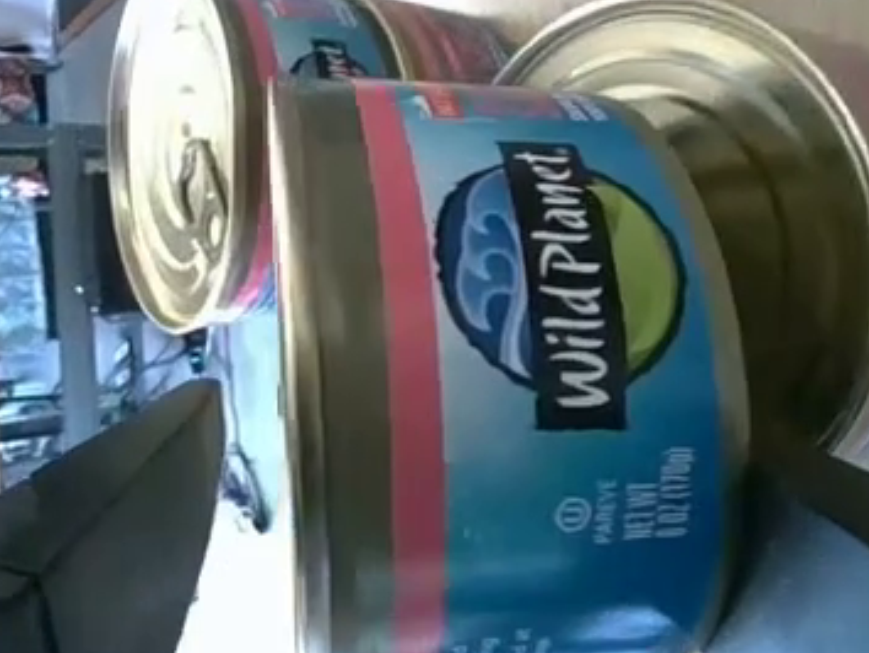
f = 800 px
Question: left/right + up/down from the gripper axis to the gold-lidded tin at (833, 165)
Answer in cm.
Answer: Move the gripper 5.2 cm right and 3.4 cm up.

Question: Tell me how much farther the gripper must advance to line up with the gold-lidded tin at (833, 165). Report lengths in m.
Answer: Roughly 0.007 m.

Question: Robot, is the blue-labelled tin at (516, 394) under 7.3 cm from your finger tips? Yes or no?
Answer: yes

